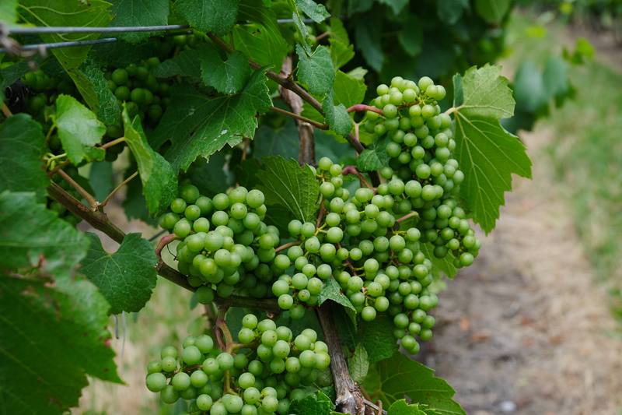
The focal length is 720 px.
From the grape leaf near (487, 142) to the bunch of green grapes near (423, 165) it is 10.2 cm.
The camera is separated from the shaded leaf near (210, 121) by 52.5 cm.
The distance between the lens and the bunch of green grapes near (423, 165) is 52.1 cm.
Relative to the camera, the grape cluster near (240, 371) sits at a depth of 49.2 cm.
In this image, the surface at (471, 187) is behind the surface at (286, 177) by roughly 8.0 cm.
